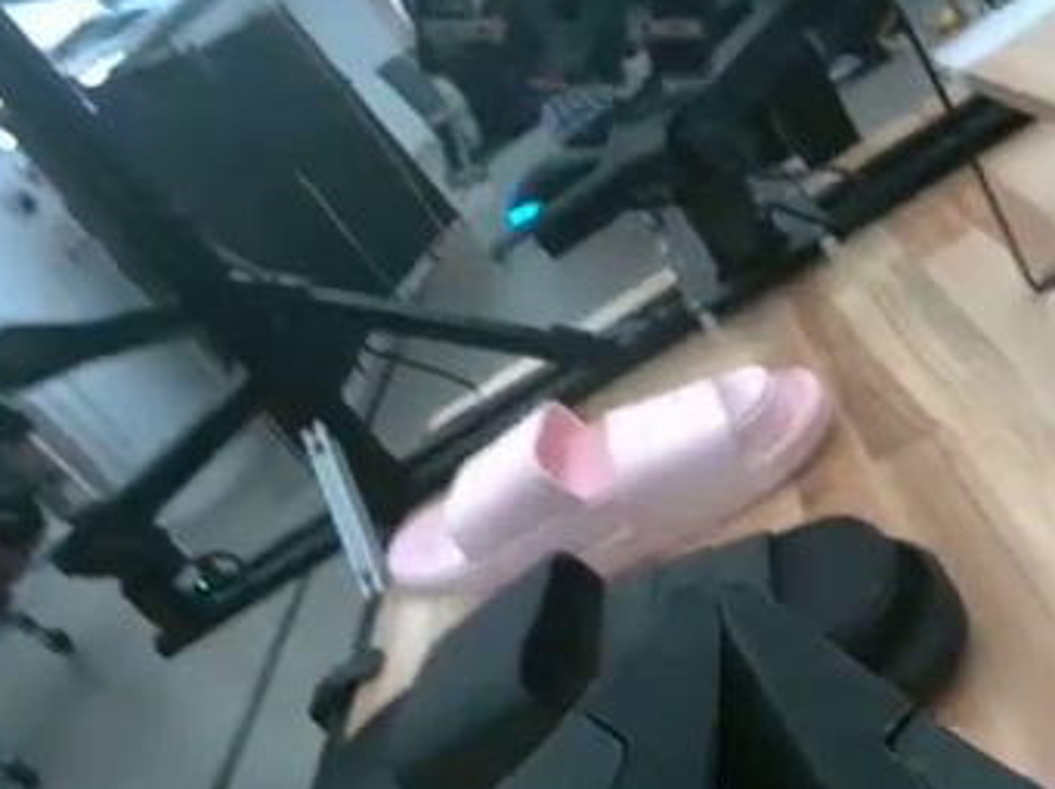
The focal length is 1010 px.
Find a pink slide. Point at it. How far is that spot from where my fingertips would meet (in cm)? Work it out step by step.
Where the fingertips would meet: at (712, 618), depth ≈ 10.9 cm
Pink slide: at (617, 487), depth ≈ 55.5 cm
Ahead = object depth − fingertip depth = 55.5 − 10.9 = 44.6 cm
Right of the fingertips ≈ -0.9 cm
Down from the fingertips ≈ 0.3 cm
Total distance = √(ahead² + right² + down²) = √(44.6² + (-0.9)² + 0.3²) = 44.6 cm
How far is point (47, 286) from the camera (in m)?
3.754
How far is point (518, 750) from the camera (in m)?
0.392
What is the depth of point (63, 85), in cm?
70.0
